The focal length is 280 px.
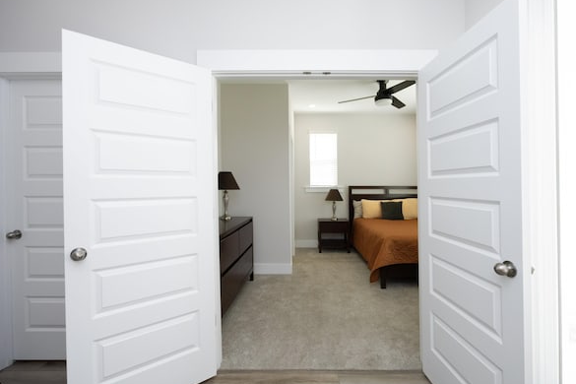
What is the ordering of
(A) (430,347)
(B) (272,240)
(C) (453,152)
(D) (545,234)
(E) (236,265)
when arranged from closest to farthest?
1. (D) (545,234)
2. (C) (453,152)
3. (A) (430,347)
4. (E) (236,265)
5. (B) (272,240)

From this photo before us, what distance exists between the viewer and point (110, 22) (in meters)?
1.84

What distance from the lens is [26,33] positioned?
1.84 metres

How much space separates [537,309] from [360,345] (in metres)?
1.29

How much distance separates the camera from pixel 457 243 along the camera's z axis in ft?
4.72

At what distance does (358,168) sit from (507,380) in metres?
5.02

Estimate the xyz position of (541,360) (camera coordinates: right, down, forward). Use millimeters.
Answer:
(1074, 719, 1195)

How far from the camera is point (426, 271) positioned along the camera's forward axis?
175 centimetres

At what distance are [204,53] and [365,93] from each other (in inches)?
138

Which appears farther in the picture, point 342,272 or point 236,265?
point 342,272

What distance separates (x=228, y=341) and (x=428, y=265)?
1.63 metres

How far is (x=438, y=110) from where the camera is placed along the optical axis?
160 cm

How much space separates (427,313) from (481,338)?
0.49 m

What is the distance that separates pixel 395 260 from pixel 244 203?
86.3 inches

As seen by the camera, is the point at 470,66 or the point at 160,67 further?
the point at 160,67

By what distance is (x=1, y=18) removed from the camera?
1836 millimetres

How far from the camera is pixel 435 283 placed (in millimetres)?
1656

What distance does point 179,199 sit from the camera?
5.38ft

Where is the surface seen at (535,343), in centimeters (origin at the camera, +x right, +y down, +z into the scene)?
(106, 65, 121)

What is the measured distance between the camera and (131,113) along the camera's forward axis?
1486mm

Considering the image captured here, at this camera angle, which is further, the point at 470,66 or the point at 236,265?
the point at 236,265

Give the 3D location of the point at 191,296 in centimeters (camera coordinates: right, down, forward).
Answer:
(-59, 64, 168)

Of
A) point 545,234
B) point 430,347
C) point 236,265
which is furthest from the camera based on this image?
point 236,265
